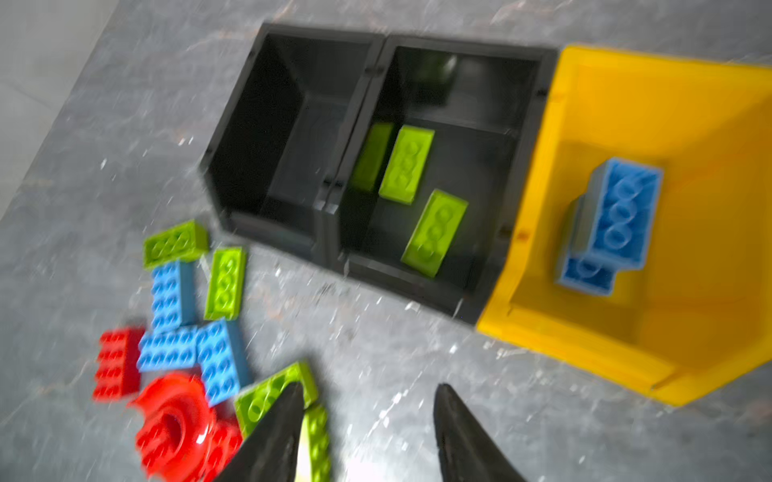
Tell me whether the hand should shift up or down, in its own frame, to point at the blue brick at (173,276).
Down
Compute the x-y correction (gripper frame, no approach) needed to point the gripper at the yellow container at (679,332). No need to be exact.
191 mm to the right, 33 mm down
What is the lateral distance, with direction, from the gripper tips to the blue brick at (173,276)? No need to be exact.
201 mm to the left
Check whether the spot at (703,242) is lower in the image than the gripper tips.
No
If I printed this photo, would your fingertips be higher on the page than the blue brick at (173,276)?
No
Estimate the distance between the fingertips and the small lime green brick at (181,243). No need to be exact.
282 mm
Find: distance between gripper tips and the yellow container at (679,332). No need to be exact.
203 mm
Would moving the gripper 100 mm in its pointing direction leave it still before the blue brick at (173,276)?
Yes
